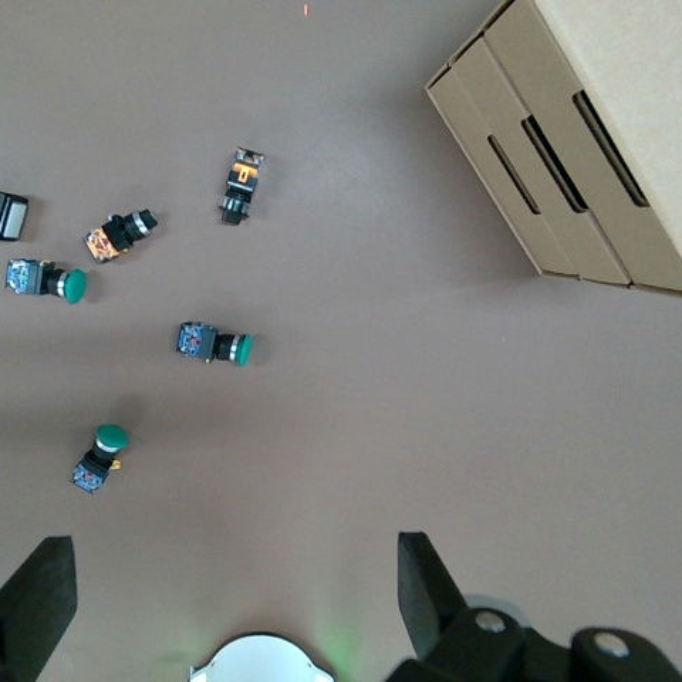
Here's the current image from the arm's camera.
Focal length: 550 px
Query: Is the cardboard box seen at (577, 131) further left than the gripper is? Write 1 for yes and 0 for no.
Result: 0
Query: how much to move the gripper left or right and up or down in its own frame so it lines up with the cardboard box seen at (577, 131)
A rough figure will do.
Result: You'd move 22 centimeters to the right and 18 centimeters up.
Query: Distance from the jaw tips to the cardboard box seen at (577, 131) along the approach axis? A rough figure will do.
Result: Looks like 23 centimeters.
